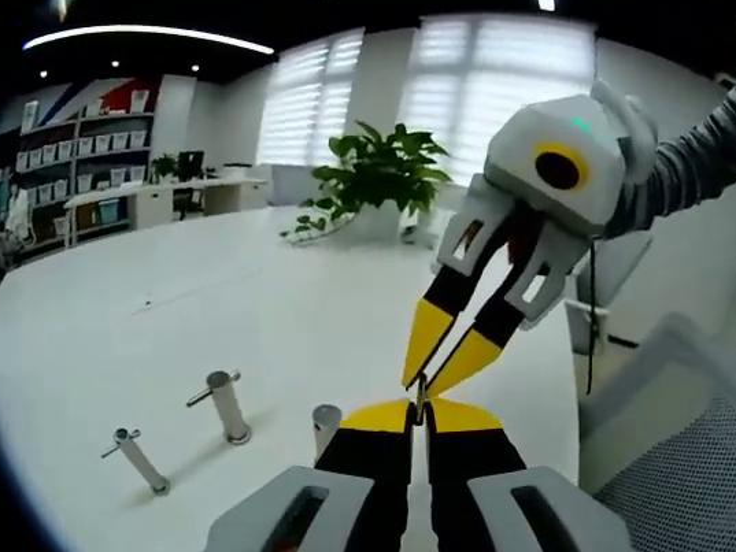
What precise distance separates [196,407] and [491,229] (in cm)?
28.9

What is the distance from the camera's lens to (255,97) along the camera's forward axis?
379.9 cm

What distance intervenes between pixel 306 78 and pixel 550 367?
406.9 centimetres

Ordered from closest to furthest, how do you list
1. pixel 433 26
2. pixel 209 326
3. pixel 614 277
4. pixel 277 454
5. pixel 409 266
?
pixel 277 454 → pixel 209 326 → pixel 409 266 → pixel 614 277 → pixel 433 26

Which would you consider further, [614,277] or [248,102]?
[248,102]

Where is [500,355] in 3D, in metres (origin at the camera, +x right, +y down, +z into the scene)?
(0.176, 0.109, 0.352)

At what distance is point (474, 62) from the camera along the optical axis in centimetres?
196.7

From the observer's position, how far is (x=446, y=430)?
0.260 feet

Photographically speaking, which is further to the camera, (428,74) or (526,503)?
(428,74)

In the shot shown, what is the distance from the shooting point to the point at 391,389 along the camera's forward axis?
0.937 ft

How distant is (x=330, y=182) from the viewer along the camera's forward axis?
78.1cm

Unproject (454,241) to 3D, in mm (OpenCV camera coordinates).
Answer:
(47, -19, 154)

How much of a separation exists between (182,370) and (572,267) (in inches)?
14.30

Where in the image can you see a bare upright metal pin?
(328,426)

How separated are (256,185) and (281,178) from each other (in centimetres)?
187.9

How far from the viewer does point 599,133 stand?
0.266ft

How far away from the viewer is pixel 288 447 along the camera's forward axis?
205mm

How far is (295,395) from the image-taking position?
10.41 inches
